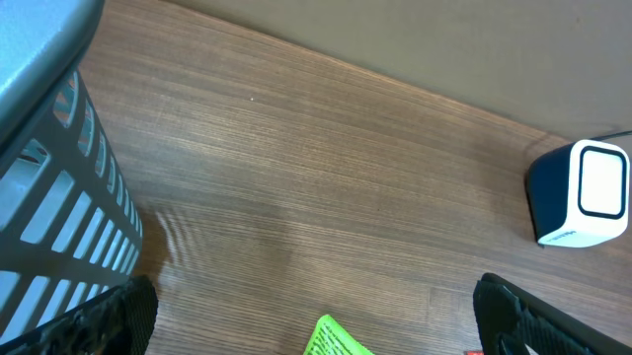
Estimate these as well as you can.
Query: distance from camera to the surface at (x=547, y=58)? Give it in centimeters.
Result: Close to 39.3 centimeters.
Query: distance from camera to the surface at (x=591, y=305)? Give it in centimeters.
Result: Close to 40.1 centimeters.
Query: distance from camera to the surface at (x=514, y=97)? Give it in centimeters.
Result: Close to 46.0 centimeters.
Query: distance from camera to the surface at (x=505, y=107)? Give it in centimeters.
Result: Close to 48.2 centimeters.
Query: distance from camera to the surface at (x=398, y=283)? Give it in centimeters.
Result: Close to 35.5 centimeters.
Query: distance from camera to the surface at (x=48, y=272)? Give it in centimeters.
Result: Close to 14.0 centimeters.
